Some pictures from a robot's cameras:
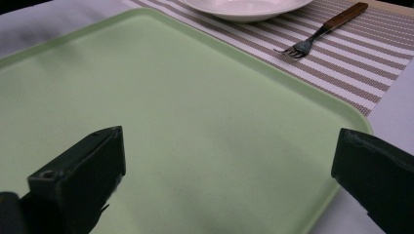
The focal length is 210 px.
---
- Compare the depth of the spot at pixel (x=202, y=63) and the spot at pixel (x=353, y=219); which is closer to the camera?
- The spot at pixel (x=353, y=219) is in front.
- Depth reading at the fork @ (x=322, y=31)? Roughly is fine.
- It's roughly 276 millimetres from the lens.
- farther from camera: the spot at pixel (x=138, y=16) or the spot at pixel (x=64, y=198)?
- The spot at pixel (x=138, y=16) sits farther back.
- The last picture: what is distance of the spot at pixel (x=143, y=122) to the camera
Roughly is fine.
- 201 millimetres.
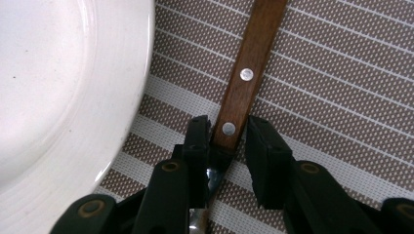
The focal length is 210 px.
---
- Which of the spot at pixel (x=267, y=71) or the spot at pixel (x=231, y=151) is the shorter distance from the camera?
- Pretty sure it's the spot at pixel (x=231, y=151).
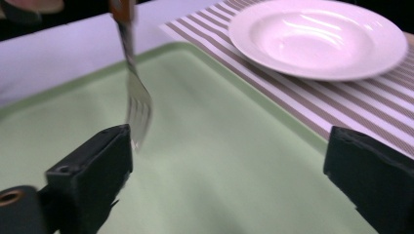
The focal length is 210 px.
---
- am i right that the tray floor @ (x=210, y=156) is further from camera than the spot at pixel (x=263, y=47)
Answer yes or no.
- No.
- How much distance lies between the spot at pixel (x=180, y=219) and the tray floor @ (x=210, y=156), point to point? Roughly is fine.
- Roughly 59 millimetres.
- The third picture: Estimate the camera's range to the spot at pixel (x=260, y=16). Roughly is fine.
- The depth is 328 millimetres.
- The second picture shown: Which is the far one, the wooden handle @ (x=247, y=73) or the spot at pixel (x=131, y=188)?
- The spot at pixel (x=131, y=188) lies farther out.
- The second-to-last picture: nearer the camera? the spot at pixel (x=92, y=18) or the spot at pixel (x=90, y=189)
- I'd say the spot at pixel (x=90, y=189).
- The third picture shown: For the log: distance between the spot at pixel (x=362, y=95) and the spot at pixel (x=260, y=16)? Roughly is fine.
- Somewhere around 185 millimetres.
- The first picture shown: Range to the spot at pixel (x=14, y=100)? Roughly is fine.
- The depth is 238 millimetres.
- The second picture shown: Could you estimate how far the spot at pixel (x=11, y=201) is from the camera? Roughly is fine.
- 96 millimetres.
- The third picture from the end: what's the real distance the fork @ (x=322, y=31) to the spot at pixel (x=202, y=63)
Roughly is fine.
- 165 millimetres
